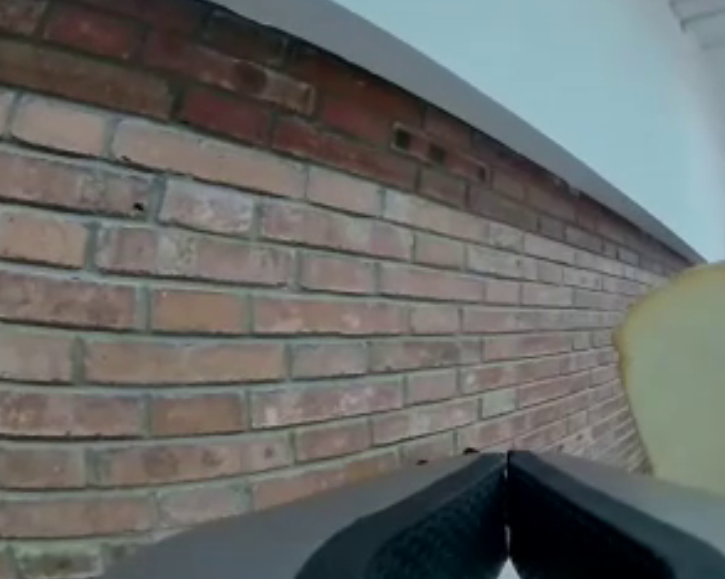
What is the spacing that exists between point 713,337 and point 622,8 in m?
1.282

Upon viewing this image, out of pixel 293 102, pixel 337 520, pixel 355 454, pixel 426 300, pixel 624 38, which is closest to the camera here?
pixel 337 520

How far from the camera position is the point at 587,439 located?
3.013 ft

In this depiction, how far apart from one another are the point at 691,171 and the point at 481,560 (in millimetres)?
1899

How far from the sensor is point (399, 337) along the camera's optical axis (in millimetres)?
586

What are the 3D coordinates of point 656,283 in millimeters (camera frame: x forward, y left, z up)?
(1236, -1219, 23)

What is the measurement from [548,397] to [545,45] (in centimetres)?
78.0

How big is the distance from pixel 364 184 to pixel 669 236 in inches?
48.26

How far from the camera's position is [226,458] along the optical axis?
0.458m

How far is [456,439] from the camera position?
645 mm

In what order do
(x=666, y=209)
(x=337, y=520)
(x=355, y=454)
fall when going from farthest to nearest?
1. (x=666, y=209)
2. (x=355, y=454)
3. (x=337, y=520)

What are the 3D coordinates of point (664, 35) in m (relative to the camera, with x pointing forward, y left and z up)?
(1.058, -1.203, 1.155)

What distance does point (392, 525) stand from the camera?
0.241 ft

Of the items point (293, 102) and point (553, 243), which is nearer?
point (293, 102)

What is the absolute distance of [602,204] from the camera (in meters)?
0.866

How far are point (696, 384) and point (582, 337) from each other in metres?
0.870

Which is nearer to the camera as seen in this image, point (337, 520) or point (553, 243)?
point (337, 520)

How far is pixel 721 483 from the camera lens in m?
0.111

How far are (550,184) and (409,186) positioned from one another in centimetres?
42.8

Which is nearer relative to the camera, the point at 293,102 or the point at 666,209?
the point at 293,102

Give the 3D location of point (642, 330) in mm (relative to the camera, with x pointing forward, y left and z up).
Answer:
(159, -145, -23)

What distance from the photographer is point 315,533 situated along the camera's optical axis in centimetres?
7.5

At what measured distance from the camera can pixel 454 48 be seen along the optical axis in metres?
0.448
